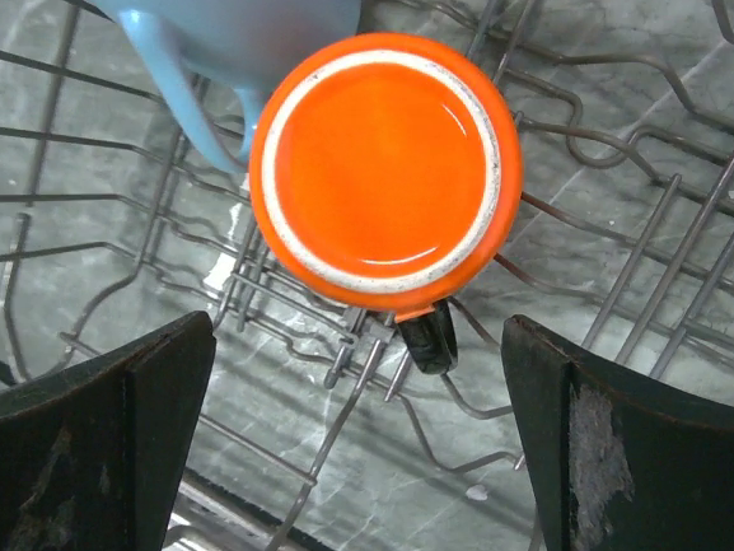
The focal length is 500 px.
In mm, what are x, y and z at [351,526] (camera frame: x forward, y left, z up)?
(279, 8, -139)

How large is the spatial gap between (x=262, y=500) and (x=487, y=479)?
131 mm

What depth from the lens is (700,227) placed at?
203 millimetres

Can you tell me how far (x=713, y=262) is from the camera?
0.208 metres

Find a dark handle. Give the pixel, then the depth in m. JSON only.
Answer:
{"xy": [430, 340], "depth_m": 0.169}

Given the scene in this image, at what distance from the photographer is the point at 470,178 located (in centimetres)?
14.1

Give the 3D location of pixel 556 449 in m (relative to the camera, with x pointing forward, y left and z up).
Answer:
(0.107, -0.041, -0.037)

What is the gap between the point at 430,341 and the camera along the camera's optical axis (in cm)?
17.0

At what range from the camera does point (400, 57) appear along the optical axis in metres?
0.138

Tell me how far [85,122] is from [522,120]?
23.9 cm

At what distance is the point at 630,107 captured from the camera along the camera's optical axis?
0.208 meters

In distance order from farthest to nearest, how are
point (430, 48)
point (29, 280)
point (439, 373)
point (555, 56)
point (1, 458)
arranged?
1. point (29, 280)
2. point (555, 56)
3. point (439, 373)
4. point (430, 48)
5. point (1, 458)

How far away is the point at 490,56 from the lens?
0.219m

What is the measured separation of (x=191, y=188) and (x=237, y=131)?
0.041 m

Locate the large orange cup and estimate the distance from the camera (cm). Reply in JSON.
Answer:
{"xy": [383, 169], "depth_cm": 14.7}

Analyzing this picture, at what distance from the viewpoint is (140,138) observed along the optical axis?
27.5 cm

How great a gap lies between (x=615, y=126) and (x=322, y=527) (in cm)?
25.6

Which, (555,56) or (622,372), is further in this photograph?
(555,56)

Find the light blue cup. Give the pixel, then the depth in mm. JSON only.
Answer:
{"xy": [233, 13], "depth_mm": 161}

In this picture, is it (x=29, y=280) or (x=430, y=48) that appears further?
(x=29, y=280)
